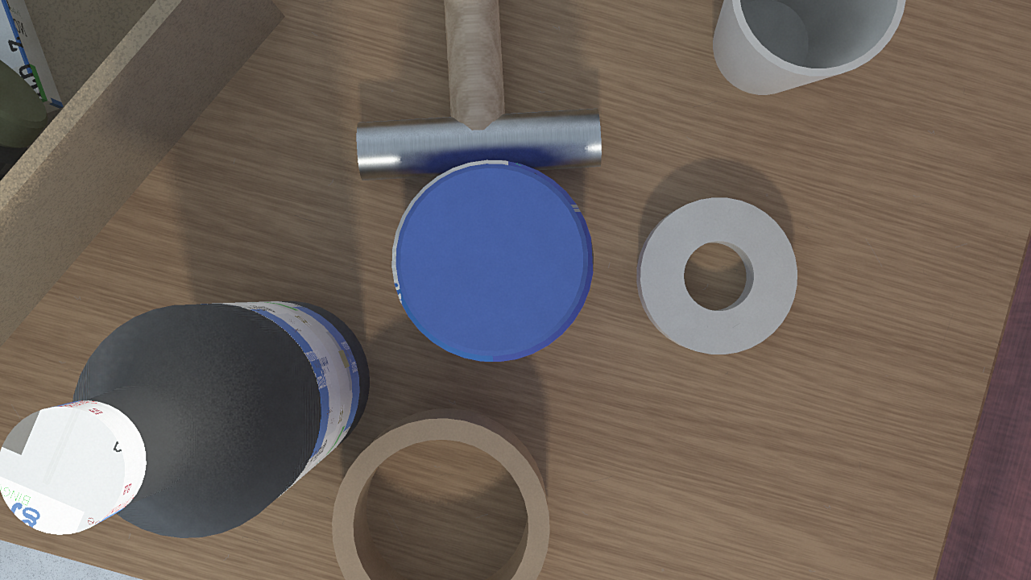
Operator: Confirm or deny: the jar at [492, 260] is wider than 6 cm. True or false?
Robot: true
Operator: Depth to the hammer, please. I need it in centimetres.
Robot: 57.5 cm
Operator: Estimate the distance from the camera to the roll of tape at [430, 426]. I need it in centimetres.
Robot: 55.2 cm
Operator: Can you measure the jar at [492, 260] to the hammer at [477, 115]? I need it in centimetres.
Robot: 10.0 cm
